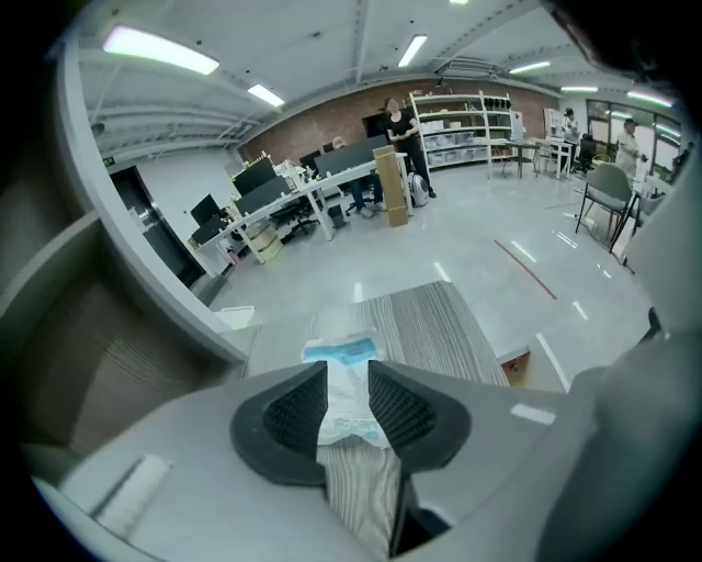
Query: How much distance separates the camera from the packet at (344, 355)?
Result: 0.2 m from the camera.
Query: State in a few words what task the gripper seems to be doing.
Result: Picking up or placing a small packet
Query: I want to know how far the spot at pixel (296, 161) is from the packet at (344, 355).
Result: roughly 5.2 m
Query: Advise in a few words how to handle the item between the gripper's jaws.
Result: Grip gently to avoid tearing it
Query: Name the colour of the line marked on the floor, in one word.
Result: Red
